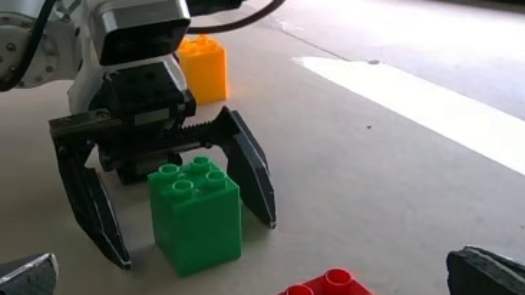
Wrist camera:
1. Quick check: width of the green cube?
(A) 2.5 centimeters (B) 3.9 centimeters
(B)
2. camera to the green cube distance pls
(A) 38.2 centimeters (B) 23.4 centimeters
(B)
